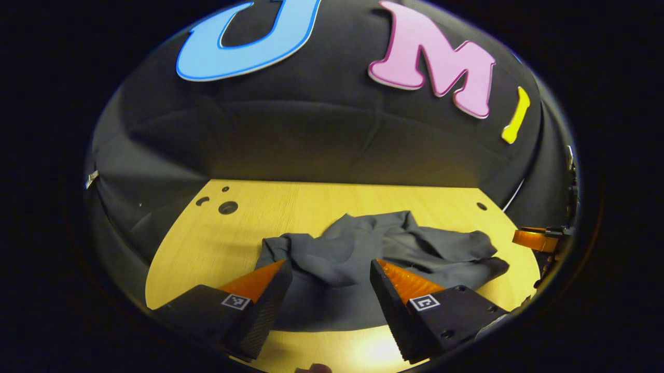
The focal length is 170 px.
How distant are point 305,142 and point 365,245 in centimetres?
27.2

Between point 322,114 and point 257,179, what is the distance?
27.9 centimetres

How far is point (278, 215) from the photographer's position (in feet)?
1.213

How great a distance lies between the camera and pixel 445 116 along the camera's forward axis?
0.282m

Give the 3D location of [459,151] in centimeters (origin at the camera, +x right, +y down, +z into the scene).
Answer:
(37.3, -13.0, 36.4)

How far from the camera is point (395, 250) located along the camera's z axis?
28.6 cm

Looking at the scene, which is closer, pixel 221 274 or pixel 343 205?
pixel 221 274

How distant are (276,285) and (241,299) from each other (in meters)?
0.038

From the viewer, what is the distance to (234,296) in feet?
0.218

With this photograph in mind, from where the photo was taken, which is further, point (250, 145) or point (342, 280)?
point (250, 145)

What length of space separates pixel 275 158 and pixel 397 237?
341 mm

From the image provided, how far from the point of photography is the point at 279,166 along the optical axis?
0.400m

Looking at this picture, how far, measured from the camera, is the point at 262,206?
39.0 cm

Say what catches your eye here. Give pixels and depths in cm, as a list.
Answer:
- light wooden bench (248, 228): 32.7 cm
- grey garment (363, 259): 26.6 cm

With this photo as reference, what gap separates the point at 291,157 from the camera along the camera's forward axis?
0.379 m

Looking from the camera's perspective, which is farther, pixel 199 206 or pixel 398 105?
pixel 199 206

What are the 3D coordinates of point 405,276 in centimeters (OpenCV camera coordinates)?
(5.9, 7.7, 10.5)

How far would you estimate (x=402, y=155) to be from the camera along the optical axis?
38.2 cm
